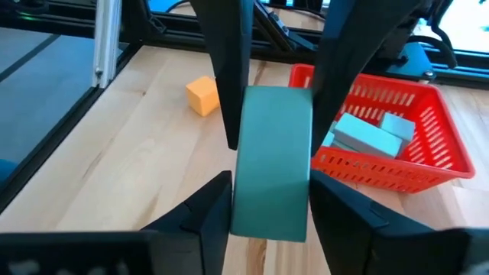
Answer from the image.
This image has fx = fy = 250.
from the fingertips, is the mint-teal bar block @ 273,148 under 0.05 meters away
Yep
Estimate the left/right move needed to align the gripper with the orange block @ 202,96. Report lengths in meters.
0.063 to the left
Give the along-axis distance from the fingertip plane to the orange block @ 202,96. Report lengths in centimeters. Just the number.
18.0
